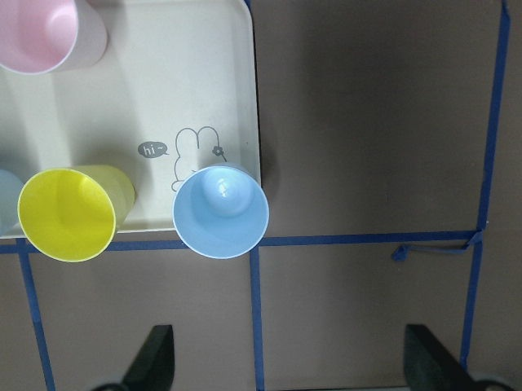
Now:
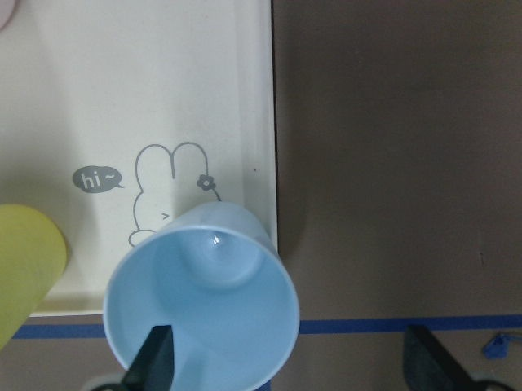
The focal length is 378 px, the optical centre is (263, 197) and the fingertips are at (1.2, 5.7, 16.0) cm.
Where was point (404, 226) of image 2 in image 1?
[339, 178]
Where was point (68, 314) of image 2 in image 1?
[138, 231]
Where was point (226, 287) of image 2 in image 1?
[232, 215]
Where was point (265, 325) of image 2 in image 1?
[253, 227]
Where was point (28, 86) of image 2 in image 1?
[112, 94]
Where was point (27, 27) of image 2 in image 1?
[112, 59]
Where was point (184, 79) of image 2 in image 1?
[204, 89]
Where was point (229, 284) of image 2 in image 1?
[234, 213]
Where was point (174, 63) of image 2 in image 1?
[198, 79]
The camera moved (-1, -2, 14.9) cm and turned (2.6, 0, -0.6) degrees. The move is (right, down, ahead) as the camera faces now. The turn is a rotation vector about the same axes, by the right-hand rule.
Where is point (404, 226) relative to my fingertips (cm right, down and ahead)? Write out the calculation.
Same point in image 1: (339, 178)
Lens distortion: small
Corrected for the turn = (339, 178) rotated by (-2.6, 0, 0.6) degrees = (339, 196)
Shift in x = 339 - 404 = -65 px
Pixels from centre = 339 - 263 = 76 px
Depth = (focal length * move right - pixels from centre * move ahead) / shift = (378 * (-1) - 76 * 14.9) / (-65) = (-378 - 1132.4) / (-65) = -1510.4 / (-65) = 23.2 cm
Right of the camera = (x - centre x) * depth / focal length = (404 - 263) * 23.2 / 378 = 8.7 cm
Down from the camera = (y - centre y) * depth / focal length = (226 - 197) * 23.2 / 378 = 1.8 cm
Offset = (right, down, depth) - fingertips = (8.7, 1.8, 23.2) - (1.2, 5.7, 16.0) = (7.5, -3.9, 7.2) cm
Is that point where the fingertips would close? no
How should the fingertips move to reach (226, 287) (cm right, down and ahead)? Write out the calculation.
Same point in image 1: (232, 215)
Lens distortion: small
Corrected for the turn = (232, 215) rotated by (-2.6, 0, 0.6) degrees = (232, 232)
Shift in y = 232 - 287 = -55 px
Pixels from centre = 232 - 197 = 35 px
Depth = (focal length * move down - pixels from centre * move ahead) / shift = (378 * (-2) - 35 * 14.9) / (-55) = (-756 - 521.5) / (-55) = -1277.5 / (-55) = 23.2 cm
Right of the camera = (x - centre x) * depth / focal length = (226 - 263) * 23.2 / 378 = -2.3 cm
Down from the camera = (y - centre y) * depth / focal length = (287 - 197) * 23.2 / 378 = 5.5 cm
Offset = (right, down, depth) - fingertips = (-2.3, 5.5, 23.2) - (1.2, 5.7, 16.0) = (-3.5, -0.2, 7.2) cm
Is that point where the fingertips would close? no
